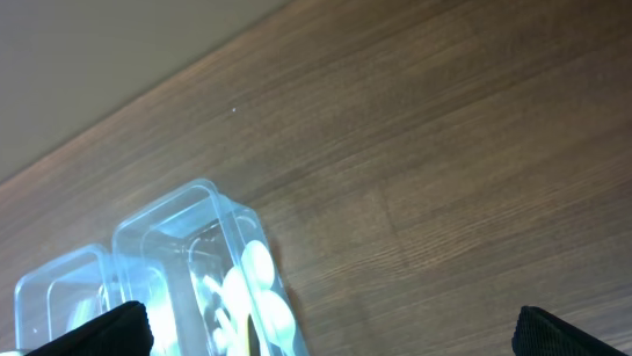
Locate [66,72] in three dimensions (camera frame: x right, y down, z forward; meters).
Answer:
(-0.322, -0.137, 0.499)

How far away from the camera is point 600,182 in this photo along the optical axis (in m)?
0.341

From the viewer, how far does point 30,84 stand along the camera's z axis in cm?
49.5

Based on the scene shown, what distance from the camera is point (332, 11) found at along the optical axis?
490mm

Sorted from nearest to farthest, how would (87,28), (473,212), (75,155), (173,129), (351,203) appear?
(473,212) → (351,203) → (87,28) → (173,129) → (75,155)

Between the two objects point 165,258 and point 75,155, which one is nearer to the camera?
point 165,258

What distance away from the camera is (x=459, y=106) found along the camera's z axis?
40.4cm

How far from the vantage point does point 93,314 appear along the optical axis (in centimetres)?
49.3

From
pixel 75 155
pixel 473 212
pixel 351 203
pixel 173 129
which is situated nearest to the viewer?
pixel 473 212

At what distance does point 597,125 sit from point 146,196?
535mm

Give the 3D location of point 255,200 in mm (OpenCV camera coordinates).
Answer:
(-72, 27, 461)

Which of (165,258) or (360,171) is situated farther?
(165,258)

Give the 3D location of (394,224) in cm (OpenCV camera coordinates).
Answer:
(8.4, 4.9, 39.7)

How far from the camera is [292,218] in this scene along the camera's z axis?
0.438 m

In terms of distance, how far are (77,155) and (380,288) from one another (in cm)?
49.4

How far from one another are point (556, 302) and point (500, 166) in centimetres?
13.7

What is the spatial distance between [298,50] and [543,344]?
0.465 meters

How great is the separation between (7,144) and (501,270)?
2.249ft

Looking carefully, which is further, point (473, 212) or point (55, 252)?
point (55, 252)

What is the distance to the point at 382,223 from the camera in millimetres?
402

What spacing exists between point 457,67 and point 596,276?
24.9cm

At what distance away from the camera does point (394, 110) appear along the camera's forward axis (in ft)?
1.404

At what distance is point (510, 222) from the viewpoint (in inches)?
14.13
